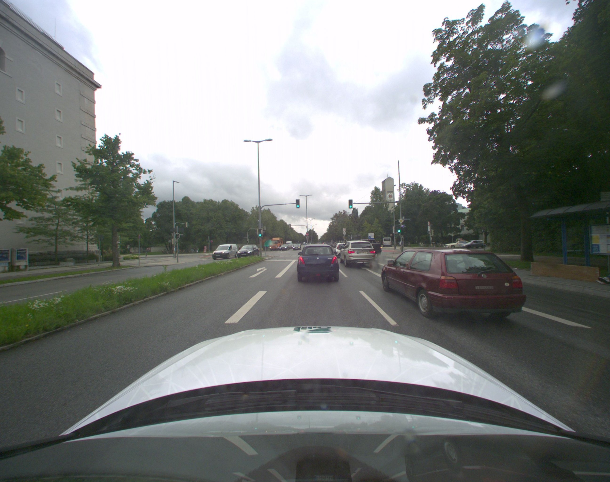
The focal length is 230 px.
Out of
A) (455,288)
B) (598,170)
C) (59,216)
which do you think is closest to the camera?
(455,288)

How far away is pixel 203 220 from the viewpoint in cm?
6347

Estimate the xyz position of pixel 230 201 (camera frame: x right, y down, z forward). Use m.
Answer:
(-22.78, -10.89, 66.41)

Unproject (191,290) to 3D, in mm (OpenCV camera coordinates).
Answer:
(-3961, 1673, 7653)

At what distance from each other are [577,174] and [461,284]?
1786cm

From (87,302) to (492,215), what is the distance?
2775 cm

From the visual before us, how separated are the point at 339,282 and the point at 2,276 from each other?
2083 centimetres

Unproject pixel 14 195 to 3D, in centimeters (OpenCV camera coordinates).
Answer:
(-1430, -211, 1106)

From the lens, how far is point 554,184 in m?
17.8

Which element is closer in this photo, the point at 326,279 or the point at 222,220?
the point at 326,279

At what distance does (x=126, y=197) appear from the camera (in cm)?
1817

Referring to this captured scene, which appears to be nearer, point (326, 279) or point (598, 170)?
point (326, 279)

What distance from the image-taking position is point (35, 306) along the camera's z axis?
165 inches

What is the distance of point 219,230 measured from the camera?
59801mm

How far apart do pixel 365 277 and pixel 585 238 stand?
26.9 feet

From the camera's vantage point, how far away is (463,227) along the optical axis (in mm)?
59389

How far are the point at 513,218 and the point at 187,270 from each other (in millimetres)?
24373

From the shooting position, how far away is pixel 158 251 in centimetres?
6411

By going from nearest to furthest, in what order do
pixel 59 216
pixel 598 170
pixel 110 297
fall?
pixel 110 297 → pixel 598 170 → pixel 59 216

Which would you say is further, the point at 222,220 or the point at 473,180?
the point at 222,220

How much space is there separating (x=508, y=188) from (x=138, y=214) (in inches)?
1103

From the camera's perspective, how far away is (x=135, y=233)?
65.1 meters

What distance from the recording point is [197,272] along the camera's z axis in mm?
9147
